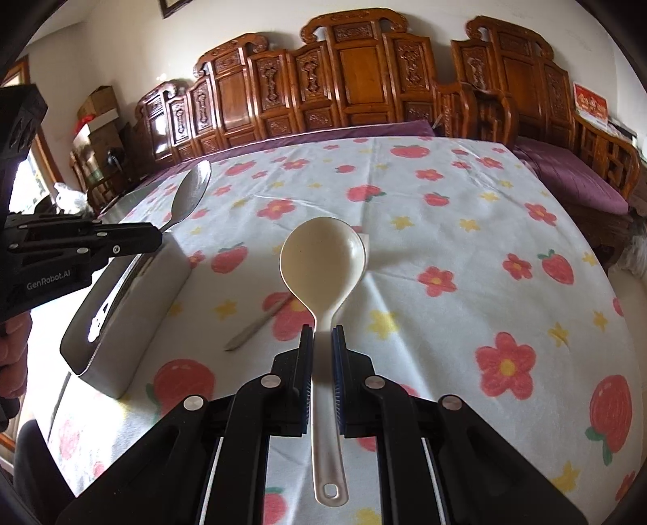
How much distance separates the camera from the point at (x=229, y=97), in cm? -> 107.6 cm
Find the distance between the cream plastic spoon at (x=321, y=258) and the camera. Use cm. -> 15.8 cm
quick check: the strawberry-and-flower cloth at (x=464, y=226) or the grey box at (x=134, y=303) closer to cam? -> The grey box
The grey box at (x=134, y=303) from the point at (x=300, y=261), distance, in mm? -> 185 mm
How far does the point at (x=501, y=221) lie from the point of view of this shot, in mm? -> 242 mm
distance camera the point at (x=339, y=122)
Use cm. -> 104.3 cm
